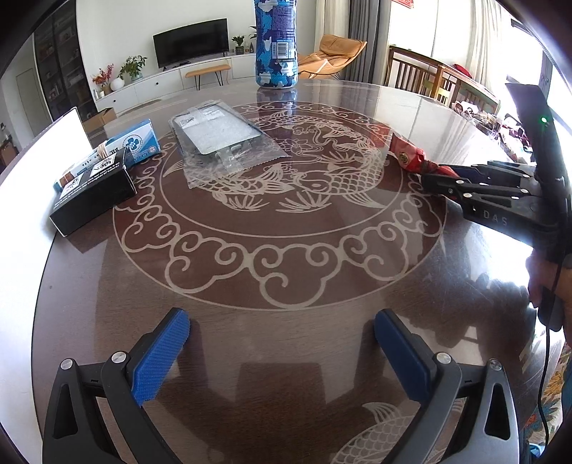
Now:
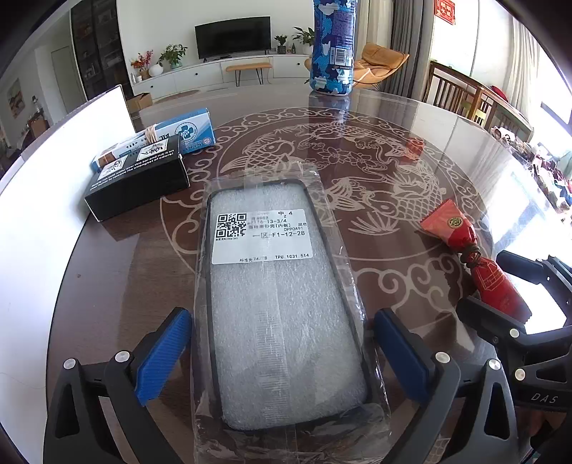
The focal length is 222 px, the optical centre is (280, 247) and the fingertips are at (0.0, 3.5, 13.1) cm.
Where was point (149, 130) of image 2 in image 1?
[101, 147]
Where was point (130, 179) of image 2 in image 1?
[85, 194]
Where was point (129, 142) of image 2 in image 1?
[84, 160]
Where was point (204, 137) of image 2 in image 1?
[149, 146]
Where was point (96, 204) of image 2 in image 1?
[60, 221]
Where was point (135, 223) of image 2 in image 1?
[94, 233]
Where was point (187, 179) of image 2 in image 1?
[133, 187]
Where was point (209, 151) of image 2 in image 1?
[155, 158]
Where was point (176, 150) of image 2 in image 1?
[121, 162]
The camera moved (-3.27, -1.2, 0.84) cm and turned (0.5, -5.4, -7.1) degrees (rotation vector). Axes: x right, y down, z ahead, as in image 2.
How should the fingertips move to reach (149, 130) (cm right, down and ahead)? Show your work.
Same point in image 1: (101, 147)
Lens distortion: too large to triangulate
Depth ≈ 17.4 cm
Right of the camera ≈ -13.4 cm
Down from the camera ≈ -12.0 cm
From the fingertips = (right, down, depth) - fingertips = (-13.4, -12.0, 17.4) - (0.0, 3.5, 13.1) = (-13.4, -15.5, 4.3) cm
Would the fingertips close on that exact spot? no
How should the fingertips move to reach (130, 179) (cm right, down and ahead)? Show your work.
Same point in image 1: (85, 194)
Lens distortion: too large to triangulate
Depth ≈ 14.6 cm
Right of the camera ≈ -12.4 cm
Down from the camera ≈ -5.7 cm
From the fingertips = (right, down, depth) - fingertips = (-12.4, -5.7, 14.6) - (0.0, 3.5, 13.1) = (-12.4, -9.2, 1.5) cm
Would the fingertips close on that exact spot? no
